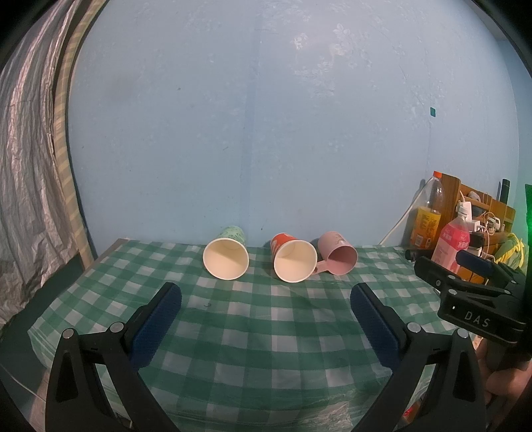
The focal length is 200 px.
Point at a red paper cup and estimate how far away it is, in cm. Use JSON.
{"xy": [293, 262], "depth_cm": 41.6}
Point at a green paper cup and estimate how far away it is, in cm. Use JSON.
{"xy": [227, 257], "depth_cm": 40.7}
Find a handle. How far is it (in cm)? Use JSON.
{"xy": [321, 267], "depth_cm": 41.9}
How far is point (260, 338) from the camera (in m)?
0.260
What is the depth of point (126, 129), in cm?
38.9
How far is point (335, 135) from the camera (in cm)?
44.6
